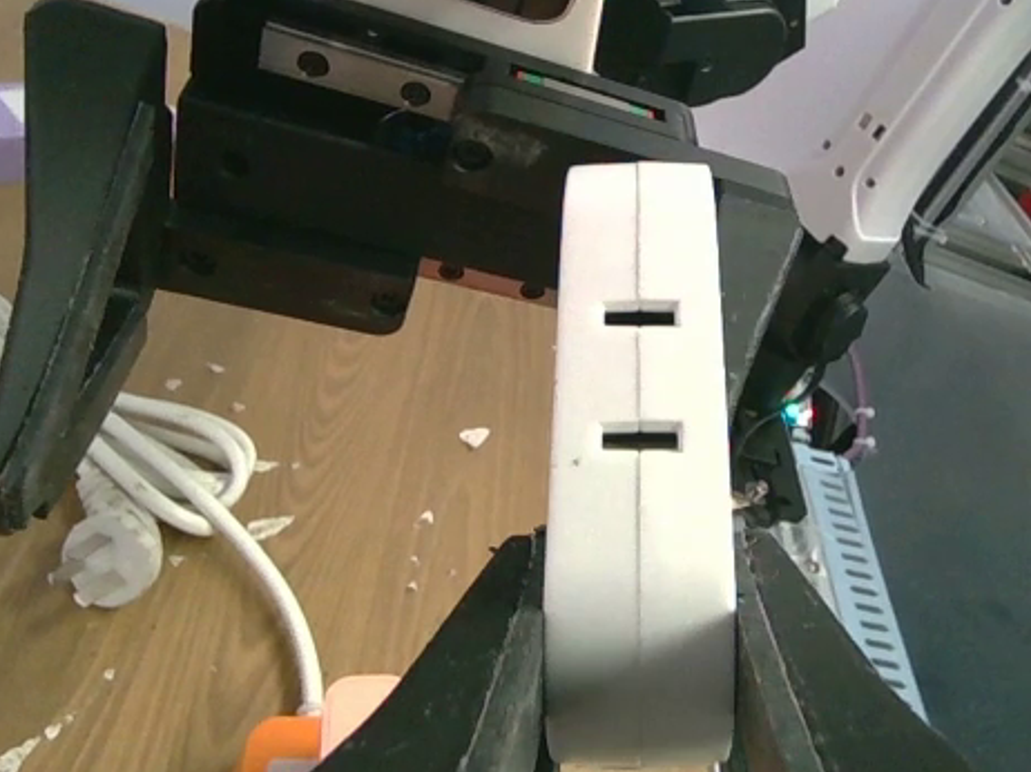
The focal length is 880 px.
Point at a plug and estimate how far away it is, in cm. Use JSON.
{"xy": [110, 565], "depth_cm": 32.2}
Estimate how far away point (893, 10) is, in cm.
76.0
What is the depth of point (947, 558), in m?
0.554
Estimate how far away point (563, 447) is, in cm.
7.9
